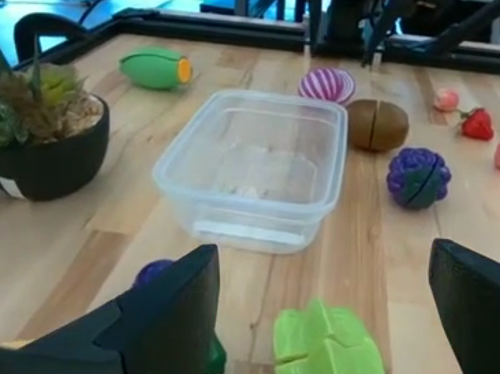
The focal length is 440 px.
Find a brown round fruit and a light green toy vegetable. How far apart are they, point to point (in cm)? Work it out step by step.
Brown round fruit: pixel (379, 118), depth ≈ 41.8 cm
Light green toy vegetable: pixel (329, 373), depth ≈ 19.0 cm
Difference across the image ≈ 16.1 cm
Depth difference = 41.8 − 19.0 = 22.8 cm
Total distance = √(difference across the image² + depth difference²) = √(16.1² + 22.8²) = 27.9 cm
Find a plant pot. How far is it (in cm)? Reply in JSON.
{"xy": [38, 172], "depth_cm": 30.9}
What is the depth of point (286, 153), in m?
0.43
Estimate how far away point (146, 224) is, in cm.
32.5
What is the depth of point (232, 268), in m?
0.29
